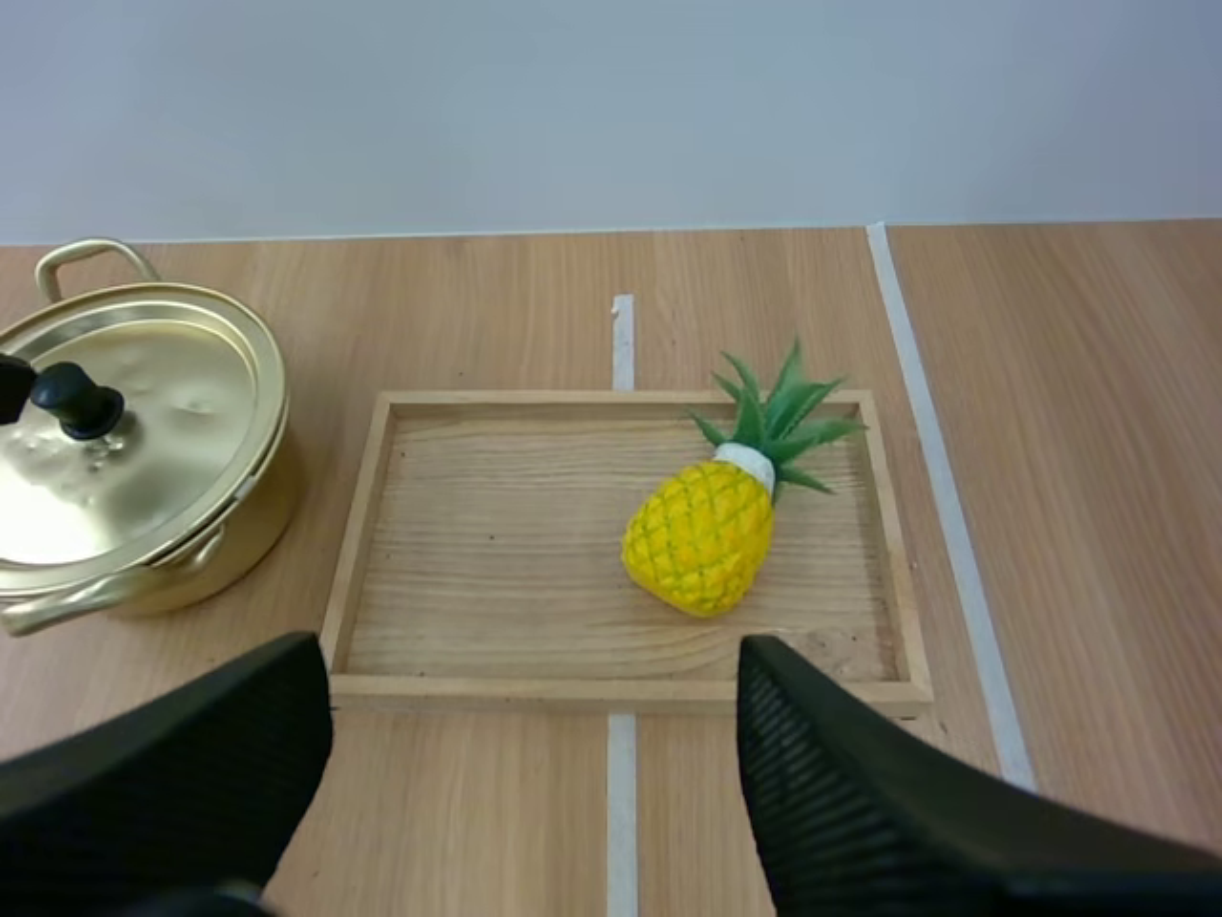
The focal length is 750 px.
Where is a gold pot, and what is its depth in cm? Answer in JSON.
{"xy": [149, 486], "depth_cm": 31.4}
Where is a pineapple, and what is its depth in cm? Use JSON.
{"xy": [697, 543], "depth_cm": 29.8}
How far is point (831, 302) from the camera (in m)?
0.446
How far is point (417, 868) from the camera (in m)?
0.296
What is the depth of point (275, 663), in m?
0.100
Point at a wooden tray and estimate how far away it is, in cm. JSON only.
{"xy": [482, 593], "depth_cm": 34.9}
